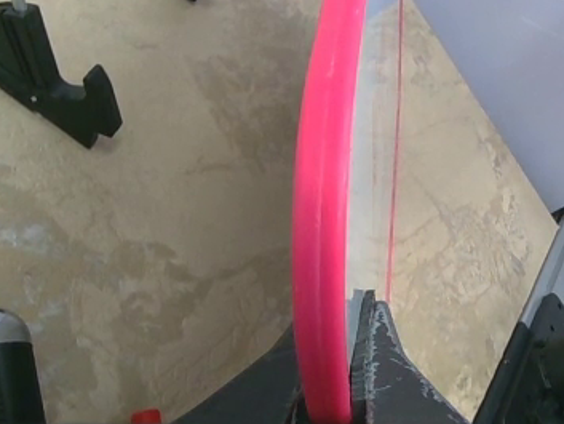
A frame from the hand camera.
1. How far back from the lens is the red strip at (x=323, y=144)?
0.070 m
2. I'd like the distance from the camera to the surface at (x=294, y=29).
0.485 m
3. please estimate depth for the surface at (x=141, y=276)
0.299 m
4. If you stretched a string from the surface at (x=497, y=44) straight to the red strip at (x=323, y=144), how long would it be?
0.689 m
